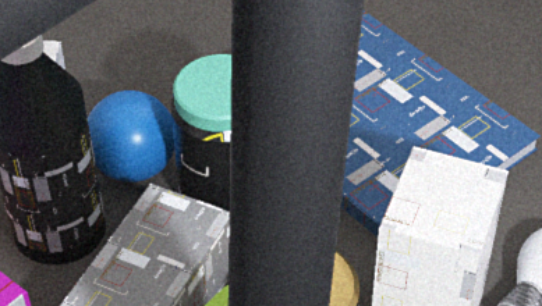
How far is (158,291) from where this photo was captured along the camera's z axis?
770mm

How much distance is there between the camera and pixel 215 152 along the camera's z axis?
2.741 ft

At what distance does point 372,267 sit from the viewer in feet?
2.85

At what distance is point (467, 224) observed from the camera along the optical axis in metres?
0.72

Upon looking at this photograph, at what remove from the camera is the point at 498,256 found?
0.87 m

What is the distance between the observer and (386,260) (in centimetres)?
74.1

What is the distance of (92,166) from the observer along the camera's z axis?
0.84 metres
